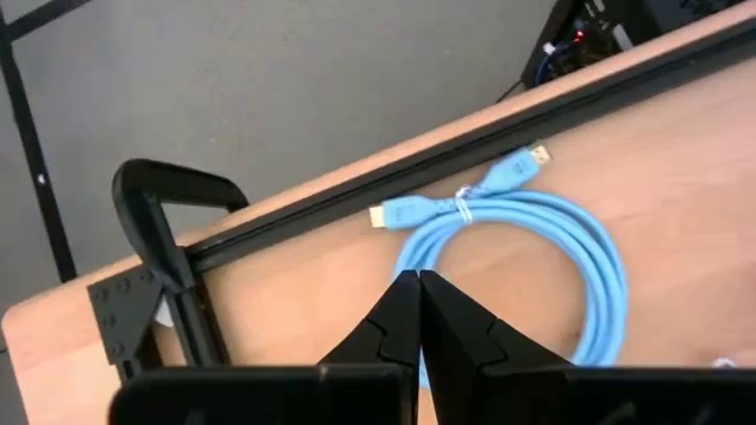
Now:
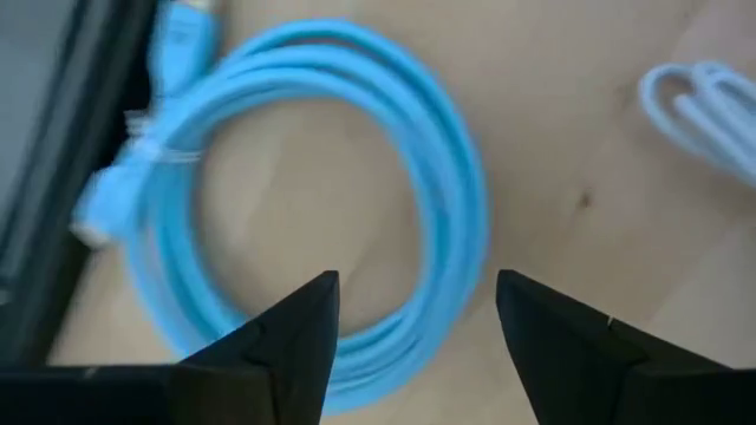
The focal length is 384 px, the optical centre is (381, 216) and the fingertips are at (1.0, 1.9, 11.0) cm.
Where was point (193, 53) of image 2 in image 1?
[519, 182]
